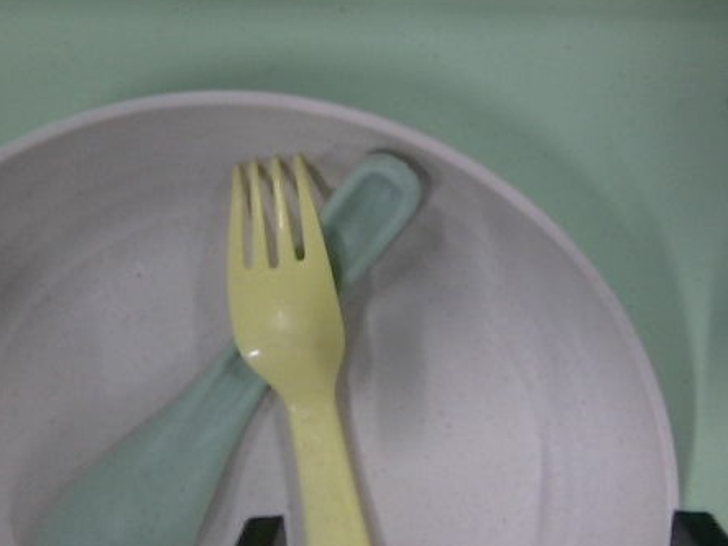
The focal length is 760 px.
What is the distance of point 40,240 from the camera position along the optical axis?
0.18 m

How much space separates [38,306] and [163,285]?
0.03 metres

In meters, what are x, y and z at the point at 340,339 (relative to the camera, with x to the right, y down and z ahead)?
(-0.005, 0.015, 0.178)

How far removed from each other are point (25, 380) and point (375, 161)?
10.4 cm

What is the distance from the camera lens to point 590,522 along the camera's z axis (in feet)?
0.63

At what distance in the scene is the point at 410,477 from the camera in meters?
0.20

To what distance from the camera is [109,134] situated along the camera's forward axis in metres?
0.16

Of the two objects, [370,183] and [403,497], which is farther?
[403,497]

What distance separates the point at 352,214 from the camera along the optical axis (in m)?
0.17

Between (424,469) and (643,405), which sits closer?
(643,405)

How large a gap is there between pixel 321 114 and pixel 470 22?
1.82 inches

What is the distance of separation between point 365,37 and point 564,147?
5.4 centimetres

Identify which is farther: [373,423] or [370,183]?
[373,423]

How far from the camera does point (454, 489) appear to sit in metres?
0.20

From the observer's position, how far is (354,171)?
0.17m

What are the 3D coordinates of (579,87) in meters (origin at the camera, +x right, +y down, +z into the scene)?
(0.051, -0.044, 0.179)

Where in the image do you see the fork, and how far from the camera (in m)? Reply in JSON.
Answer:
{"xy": [290, 344], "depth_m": 0.177}

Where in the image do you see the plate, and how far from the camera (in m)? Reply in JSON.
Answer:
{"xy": [515, 433], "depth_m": 0.193}

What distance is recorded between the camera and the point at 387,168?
167 mm
